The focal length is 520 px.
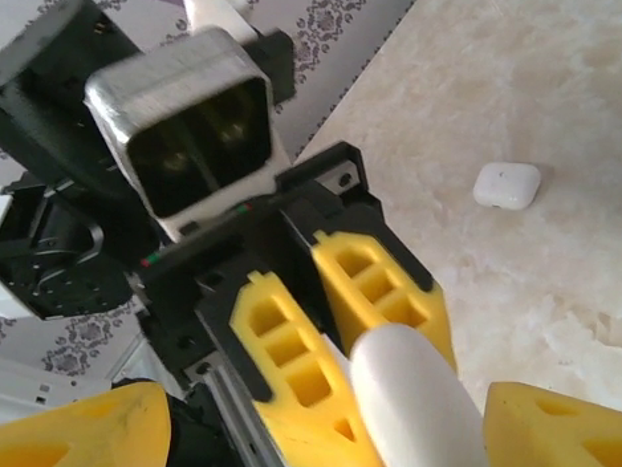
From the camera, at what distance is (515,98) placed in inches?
20.99

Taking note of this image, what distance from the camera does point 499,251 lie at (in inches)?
18.14

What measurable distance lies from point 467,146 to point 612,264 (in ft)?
0.685

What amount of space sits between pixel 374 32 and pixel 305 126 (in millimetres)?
189

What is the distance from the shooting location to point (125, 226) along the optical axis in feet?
0.782

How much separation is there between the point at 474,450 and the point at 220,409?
0.543m

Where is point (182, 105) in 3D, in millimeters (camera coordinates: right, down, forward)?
(-31, -31, 124)

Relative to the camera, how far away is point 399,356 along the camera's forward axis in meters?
0.125

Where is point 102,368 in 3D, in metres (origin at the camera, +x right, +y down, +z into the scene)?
(-0.328, 0.212, 0.837)

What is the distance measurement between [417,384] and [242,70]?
3.41 inches

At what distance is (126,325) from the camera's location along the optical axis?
0.827 metres

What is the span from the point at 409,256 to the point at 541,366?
11.08 inches

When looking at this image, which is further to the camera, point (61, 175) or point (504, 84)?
point (504, 84)

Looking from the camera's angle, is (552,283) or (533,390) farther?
(552,283)

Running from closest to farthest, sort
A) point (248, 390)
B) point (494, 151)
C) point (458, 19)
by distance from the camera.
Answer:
point (248, 390), point (494, 151), point (458, 19)

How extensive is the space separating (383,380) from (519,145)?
440 millimetres

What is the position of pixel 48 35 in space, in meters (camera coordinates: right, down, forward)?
(-0.099, -0.075, 0.195)

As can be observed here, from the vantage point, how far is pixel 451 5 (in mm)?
695

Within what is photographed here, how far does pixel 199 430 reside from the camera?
55.9 centimetres

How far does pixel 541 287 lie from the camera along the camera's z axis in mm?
418

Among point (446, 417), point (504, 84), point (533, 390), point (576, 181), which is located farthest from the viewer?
point (504, 84)

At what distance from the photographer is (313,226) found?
171 mm
